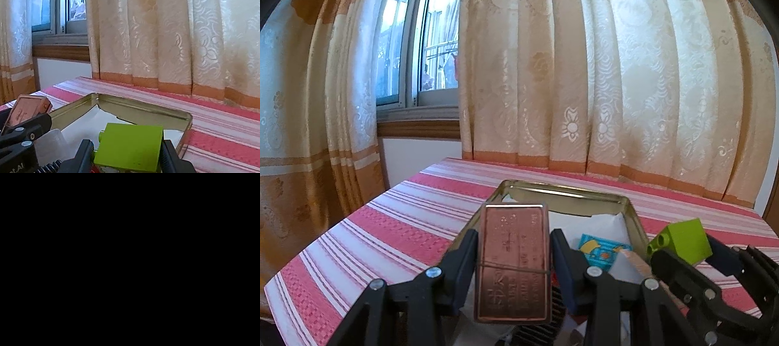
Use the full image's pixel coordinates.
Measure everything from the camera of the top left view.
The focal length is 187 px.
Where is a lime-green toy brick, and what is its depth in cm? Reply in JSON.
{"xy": [129, 150], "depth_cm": 10.5}
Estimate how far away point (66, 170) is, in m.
0.084
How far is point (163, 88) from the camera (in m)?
0.511
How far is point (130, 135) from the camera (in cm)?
11.2
